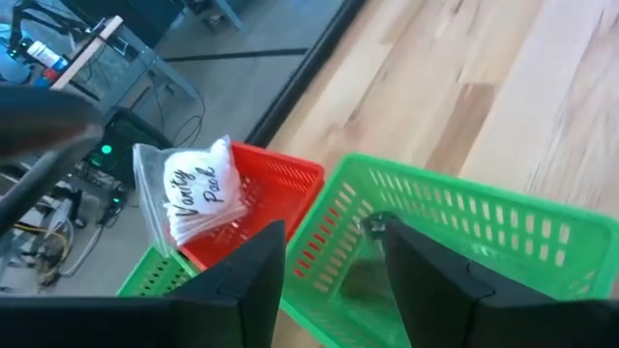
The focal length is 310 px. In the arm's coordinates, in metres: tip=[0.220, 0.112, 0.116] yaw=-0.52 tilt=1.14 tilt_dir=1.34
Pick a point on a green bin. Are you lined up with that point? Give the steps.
Green bin: pixel (545, 242)
Where the gripper would land if lowered vertically: (438, 323)
Gap right in the picture ≈ 0.068 m
Gap up in the picture ≈ 0.020 m
Picture right, in the arm's axes = (cos(yaw), sin(yaw)) = (cos(-0.52), sin(-0.52)) = (0.868, -0.497)
Picture up, in the arm's axes = (-sin(yaw), cos(yaw)) = (0.497, 0.868)
Move = gap right · picture right + gap up · picture up = 0.068 · (0.868, -0.497) + 0.020 · (0.497, 0.868) = (0.069, -0.016) m
New position = tip + move = (0.220, 0.112) + (0.069, -0.016) = (0.289, 0.096) m
Length of the move = √(0.069² + (-0.016)²) = 0.071 m
Lined up (within 0.02 m)? 0.071 ≥ 0.02, so no
